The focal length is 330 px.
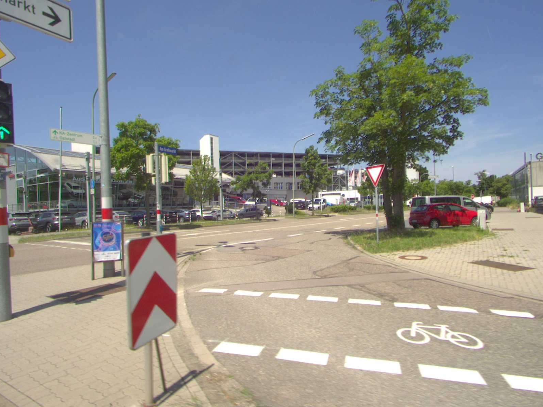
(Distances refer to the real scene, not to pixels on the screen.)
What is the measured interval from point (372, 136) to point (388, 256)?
22.5 ft

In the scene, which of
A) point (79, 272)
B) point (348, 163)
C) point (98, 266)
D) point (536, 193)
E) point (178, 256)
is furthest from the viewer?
point (536, 193)

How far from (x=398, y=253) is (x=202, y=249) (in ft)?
22.9

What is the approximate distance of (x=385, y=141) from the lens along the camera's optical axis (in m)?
13.3

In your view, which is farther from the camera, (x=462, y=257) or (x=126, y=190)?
(x=126, y=190)

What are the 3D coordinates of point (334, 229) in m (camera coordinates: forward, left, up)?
(22.26, -4.14, -1.70)

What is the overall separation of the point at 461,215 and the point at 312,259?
1287 centimetres

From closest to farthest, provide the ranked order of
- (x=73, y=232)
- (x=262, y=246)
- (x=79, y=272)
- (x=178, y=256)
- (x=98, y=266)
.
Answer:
(x=79, y=272)
(x=98, y=266)
(x=178, y=256)
(x=262, y=246)
(x=73, y=232)

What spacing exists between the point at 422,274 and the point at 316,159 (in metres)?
36.8

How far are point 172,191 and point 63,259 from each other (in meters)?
66.8

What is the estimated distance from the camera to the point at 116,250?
7.60 m

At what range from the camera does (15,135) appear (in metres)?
4.49

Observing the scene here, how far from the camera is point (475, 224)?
62.4 ft

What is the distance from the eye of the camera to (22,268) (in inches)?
350

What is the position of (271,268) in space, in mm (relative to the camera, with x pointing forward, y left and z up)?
(8422, 1, -1591)

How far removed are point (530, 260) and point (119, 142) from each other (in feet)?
73.2

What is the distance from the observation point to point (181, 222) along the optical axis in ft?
104

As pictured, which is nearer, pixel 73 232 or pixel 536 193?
pixel 73 232

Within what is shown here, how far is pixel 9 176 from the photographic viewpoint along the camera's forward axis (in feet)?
155

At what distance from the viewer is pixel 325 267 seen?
8.75 metres

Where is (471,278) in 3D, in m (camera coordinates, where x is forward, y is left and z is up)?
(7.32, -4.32, -1.56)

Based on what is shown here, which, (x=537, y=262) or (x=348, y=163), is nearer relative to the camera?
(x=537, y=262)

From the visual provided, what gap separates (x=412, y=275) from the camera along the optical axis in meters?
7.69
